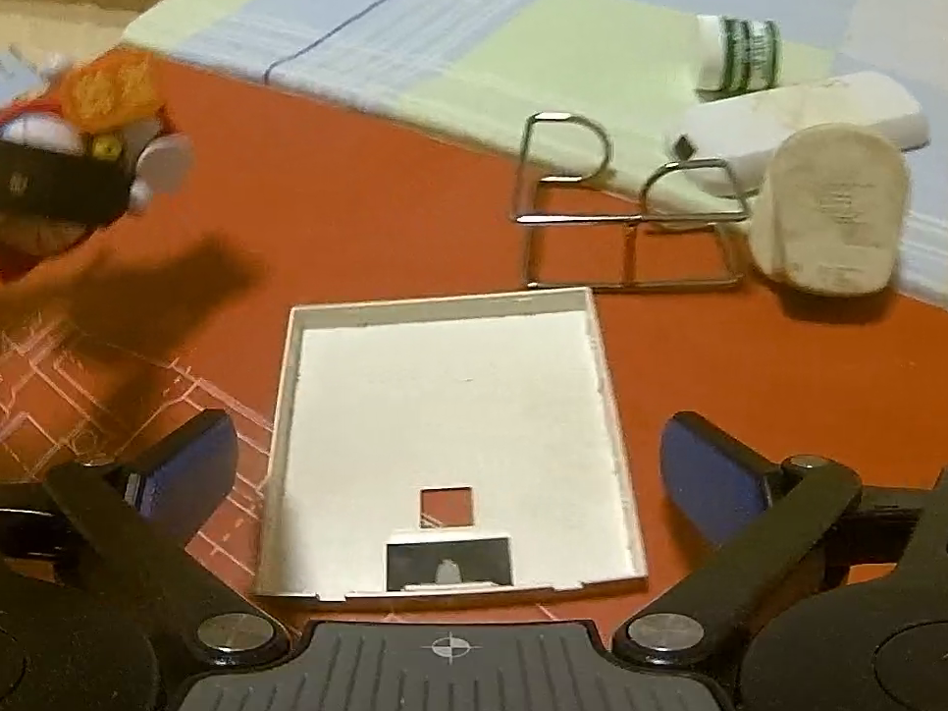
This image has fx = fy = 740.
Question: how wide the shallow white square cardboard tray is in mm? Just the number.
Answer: 91

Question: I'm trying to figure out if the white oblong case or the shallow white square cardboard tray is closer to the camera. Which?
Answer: shallow white square cardboard tray

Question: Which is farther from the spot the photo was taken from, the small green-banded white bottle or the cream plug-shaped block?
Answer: small green-banded white bottle

